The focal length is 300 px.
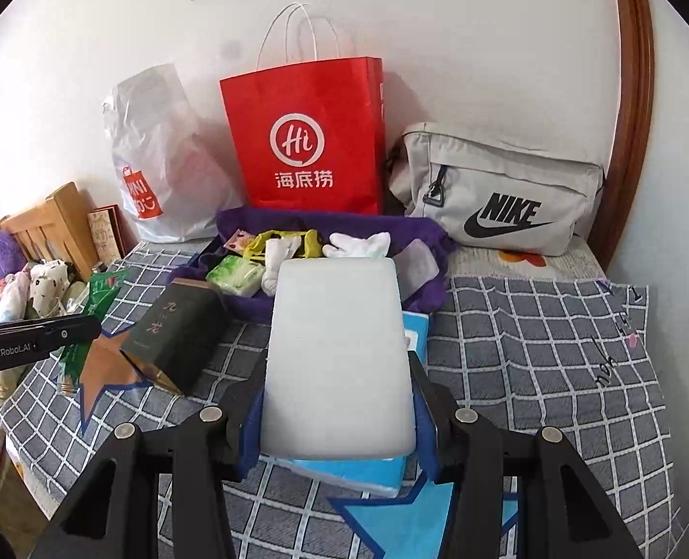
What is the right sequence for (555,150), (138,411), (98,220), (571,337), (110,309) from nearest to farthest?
(138,411) < (571,337) < (555,150) < (110,309) < (98,220)

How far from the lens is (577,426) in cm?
20.4

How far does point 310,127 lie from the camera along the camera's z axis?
386 mm

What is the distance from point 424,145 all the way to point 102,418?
0.558 metres

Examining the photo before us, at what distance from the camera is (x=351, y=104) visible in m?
0.356

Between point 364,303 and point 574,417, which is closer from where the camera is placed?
point 364,303

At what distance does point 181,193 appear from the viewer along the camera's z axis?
0.418 metres

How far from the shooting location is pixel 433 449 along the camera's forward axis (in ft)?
0.223

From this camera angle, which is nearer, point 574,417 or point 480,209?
point 574,417

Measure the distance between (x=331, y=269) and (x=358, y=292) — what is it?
16 millimetres

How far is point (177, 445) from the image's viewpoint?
59mm

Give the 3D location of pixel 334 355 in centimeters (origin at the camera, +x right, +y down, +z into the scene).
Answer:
(-0.4, 2.7, 10.4)

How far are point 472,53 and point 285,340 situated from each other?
1.722 feet

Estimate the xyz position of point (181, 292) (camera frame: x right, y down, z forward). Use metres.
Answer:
(-0.187, 0.015, 0.308)

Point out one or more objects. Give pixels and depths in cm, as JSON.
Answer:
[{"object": "checked bedcover", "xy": [552, 340], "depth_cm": 29.2}, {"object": "white foam block", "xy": [335, 359], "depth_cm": 10.3}]

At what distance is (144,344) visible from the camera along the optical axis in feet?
0.825

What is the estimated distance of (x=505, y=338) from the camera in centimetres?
29.8

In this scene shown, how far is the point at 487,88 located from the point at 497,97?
0.024 m
